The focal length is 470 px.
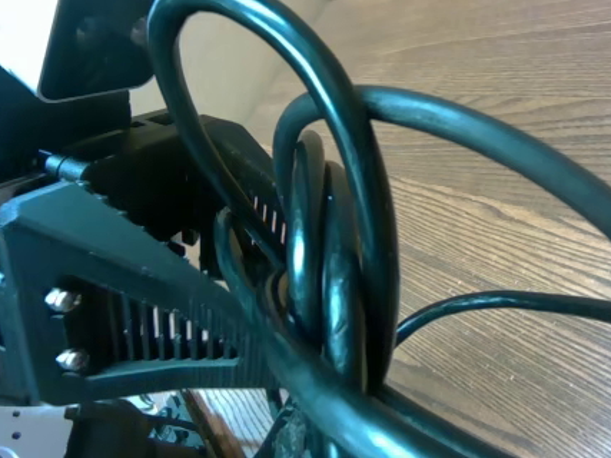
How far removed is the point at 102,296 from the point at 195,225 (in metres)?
0.065

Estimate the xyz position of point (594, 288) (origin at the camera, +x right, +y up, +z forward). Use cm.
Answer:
(20.8, -4.3, 31.3)

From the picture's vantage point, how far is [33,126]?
15.3 centimetres

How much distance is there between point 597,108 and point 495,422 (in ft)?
0.931

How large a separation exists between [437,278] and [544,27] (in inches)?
12.25

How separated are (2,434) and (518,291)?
1.348 feet

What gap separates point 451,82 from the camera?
1.826 feet

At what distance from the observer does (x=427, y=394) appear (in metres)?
0.373

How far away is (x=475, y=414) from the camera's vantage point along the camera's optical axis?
1.097 ft

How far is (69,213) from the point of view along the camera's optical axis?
12.1cm

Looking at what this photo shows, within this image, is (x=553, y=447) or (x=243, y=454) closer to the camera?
(x=553, y=447)

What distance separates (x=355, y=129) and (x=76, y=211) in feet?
0.263

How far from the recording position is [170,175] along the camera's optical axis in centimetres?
17.1

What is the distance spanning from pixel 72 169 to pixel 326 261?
92 mm

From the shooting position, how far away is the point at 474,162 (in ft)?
1.518

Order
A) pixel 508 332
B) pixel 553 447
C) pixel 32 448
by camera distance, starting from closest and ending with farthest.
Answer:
1. pixel 553 447
2. pixel 508 332
3. pixel 32 448

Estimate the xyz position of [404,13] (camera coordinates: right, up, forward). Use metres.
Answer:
(0.164, 0.355, 0.743)

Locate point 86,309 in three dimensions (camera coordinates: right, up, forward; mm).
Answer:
(-57, -21, 130)

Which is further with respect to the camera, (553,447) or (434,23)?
(434,23)

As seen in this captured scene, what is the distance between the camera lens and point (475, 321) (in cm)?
37.2

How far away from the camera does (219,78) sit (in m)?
0.977

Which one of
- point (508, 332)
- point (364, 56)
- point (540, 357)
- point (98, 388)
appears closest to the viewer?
point (98, 388)

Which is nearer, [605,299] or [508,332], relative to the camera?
[605,299]
